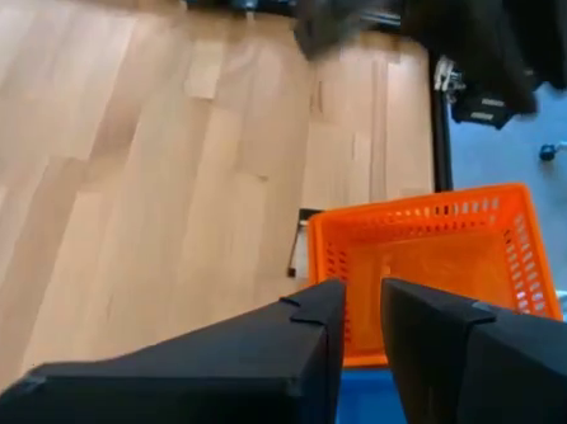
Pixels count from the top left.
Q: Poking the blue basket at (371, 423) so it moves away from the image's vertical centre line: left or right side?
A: Left.
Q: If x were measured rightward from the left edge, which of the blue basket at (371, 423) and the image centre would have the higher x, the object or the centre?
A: The object.
